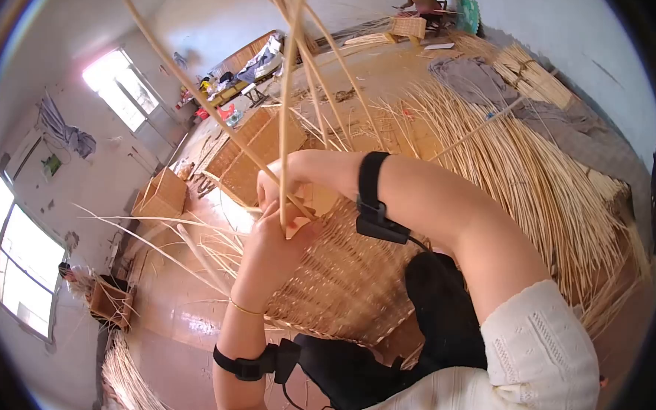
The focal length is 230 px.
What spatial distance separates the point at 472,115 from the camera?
1.29 m

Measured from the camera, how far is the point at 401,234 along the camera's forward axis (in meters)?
0.26

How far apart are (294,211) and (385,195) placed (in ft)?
0.39

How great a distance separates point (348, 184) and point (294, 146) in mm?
1695

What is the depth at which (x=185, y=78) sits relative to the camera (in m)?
4.51

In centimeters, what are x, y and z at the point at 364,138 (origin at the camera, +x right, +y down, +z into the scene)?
(25.2, -46.2, 153.1)

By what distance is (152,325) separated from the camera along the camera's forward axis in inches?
58.39

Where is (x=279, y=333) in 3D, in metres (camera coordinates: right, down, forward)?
(-0.247, 0.664, 1.021)

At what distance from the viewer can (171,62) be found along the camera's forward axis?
3976 millimetres

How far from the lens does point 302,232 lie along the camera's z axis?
0.27 m

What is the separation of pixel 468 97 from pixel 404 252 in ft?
5.35

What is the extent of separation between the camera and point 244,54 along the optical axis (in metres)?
4.64

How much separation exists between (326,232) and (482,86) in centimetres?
191.7

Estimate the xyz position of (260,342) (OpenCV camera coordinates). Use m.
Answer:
(-0.083, 0.173, 0.238)

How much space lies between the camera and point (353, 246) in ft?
1.22

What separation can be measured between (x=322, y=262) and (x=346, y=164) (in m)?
0.17

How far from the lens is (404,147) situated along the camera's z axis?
1388 millimetres
